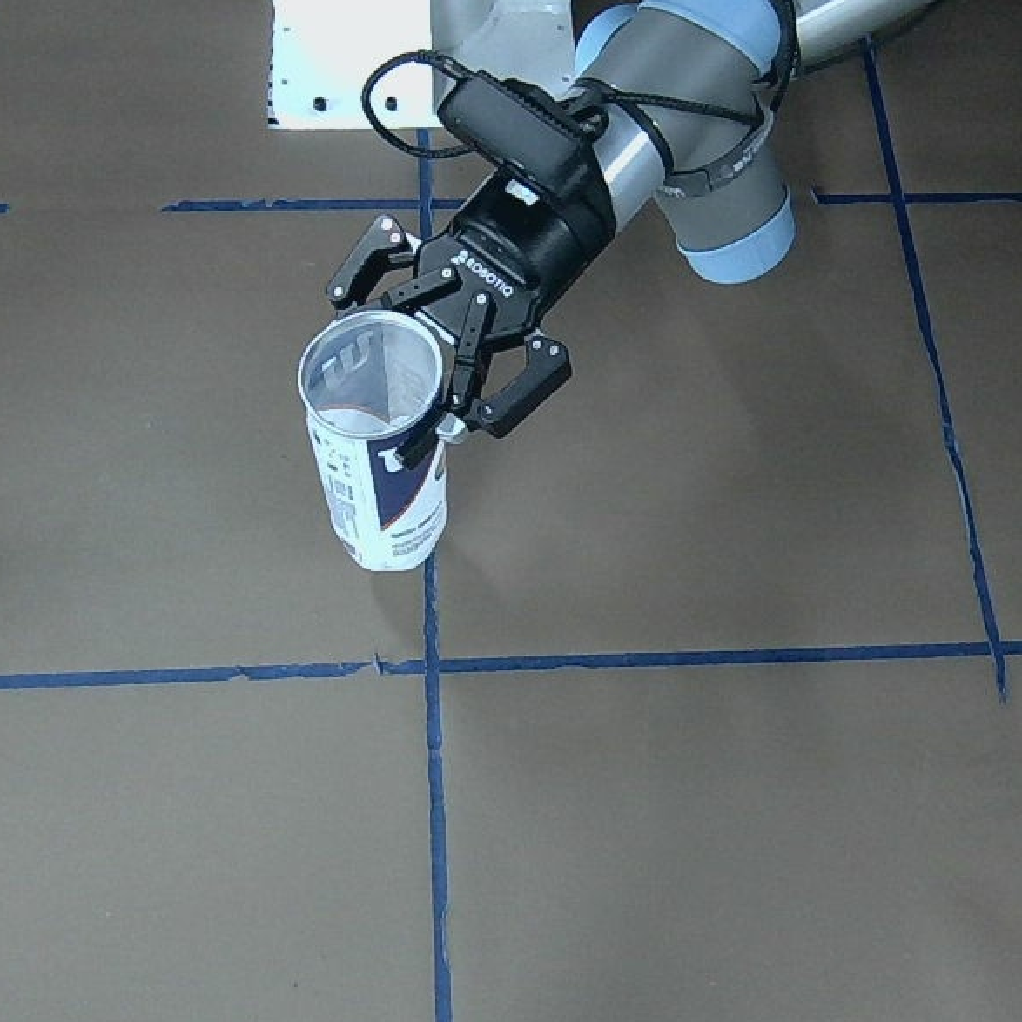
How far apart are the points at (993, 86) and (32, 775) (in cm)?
97.1
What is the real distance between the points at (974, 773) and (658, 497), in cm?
29.0
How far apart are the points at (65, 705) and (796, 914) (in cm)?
50.4
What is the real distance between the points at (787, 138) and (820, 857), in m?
0.61
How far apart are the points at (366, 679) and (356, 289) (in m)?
0.28
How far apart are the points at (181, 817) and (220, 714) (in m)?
0.07
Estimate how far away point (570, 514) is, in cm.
88.4
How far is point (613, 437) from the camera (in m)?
0.91
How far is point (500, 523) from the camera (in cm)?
88.2
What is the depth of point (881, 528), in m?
0.89
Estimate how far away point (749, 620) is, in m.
0.86
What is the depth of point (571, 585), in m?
0.86
